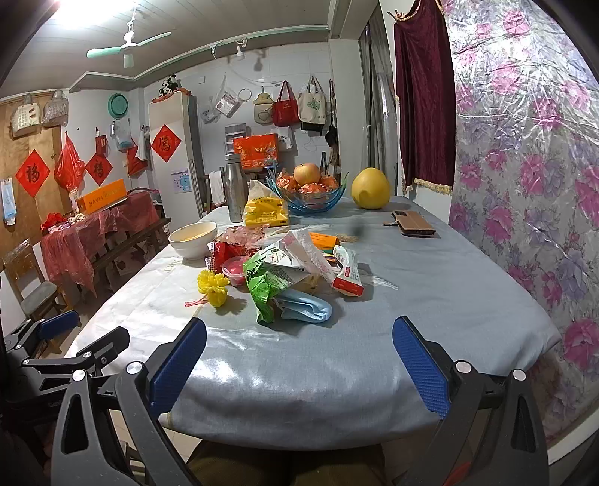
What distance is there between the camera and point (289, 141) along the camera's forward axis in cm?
237.5

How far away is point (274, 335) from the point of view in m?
0.277

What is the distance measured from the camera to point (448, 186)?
0.728 meters

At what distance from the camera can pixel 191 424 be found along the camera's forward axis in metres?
0.186

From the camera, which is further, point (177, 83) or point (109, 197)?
point (177, 83)

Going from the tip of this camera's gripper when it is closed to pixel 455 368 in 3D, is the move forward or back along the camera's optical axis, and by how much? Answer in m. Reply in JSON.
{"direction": "back", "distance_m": 0.064}

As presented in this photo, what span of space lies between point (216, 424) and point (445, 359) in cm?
24.1

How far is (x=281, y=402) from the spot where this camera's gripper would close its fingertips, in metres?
0.137

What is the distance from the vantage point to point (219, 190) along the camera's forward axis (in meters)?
2.153

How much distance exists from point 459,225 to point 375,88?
2.094 meters

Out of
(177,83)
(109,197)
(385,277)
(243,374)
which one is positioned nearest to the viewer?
(243,374)

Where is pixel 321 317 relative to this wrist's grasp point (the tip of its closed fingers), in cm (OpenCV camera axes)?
(2.3, 4.6, 15.7)

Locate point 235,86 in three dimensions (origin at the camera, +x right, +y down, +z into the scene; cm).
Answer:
(-80.4, -200.3, 215.2)

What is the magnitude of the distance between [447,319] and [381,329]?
0.099m

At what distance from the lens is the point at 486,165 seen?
0.486 metres

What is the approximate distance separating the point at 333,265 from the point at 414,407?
27.8cm

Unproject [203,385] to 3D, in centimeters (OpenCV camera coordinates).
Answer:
(-11.1, 14.8, 21.1)

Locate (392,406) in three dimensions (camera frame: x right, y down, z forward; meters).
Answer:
(0.092, 0.157, 0.185)

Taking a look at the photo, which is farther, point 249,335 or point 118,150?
point 118,150

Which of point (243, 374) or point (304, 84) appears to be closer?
point (243, 374)

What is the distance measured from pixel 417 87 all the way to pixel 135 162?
3158mm

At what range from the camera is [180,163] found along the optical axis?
7.334 ft

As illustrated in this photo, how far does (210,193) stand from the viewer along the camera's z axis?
7.131 feet

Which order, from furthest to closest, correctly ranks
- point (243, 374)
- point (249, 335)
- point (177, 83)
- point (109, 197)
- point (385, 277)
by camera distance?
point (177, 83), point (109, 197), point (385, 277), point (249, 335), point (243, 374)

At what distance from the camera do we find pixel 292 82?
2.128 m

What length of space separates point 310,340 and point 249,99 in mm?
2806

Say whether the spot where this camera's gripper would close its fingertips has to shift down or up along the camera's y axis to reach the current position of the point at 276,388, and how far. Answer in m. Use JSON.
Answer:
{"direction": "down", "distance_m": 0.104}
